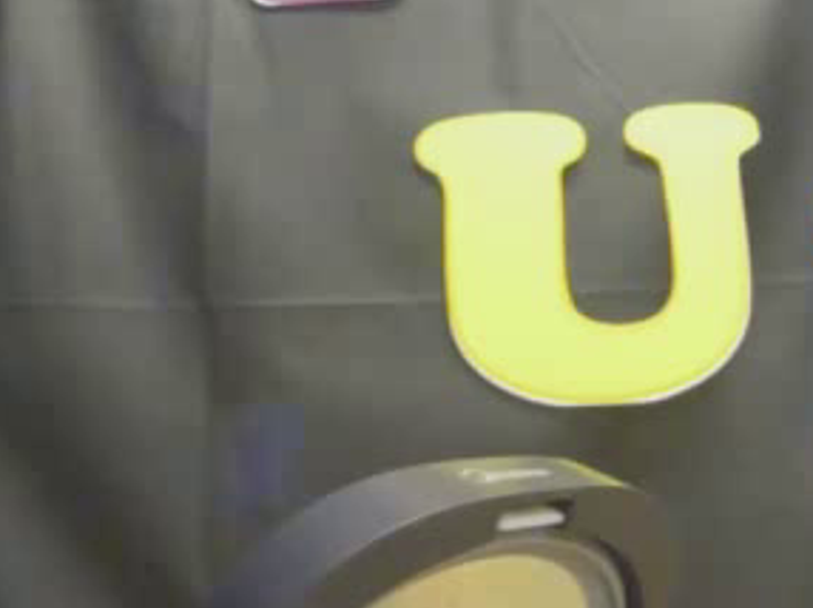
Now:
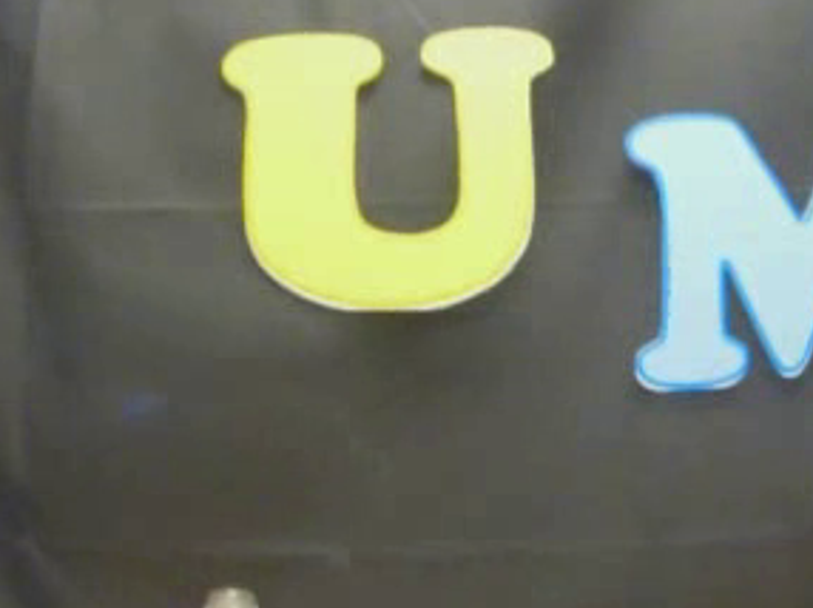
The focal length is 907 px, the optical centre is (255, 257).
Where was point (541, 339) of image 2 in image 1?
[752, 424]
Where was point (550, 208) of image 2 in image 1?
[761, 291]
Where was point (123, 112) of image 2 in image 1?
[309, 197]
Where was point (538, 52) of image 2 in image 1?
[744, 129]
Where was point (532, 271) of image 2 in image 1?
[747, 356]
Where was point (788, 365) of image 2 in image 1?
out of view
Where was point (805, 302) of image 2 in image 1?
out of view
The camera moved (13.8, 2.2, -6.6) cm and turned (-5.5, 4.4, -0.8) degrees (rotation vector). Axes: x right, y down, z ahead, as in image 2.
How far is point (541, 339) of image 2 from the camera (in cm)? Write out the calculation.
Match in image 1: (752, 424)
Lens distortion: too large to triangulate
Estimated depth ~ 88.6 cm
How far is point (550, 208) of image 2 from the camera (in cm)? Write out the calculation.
Match in image 1: (761, 291)
Lens distortion: too large to triangulate
Estimated depth ~ 90.7 cm
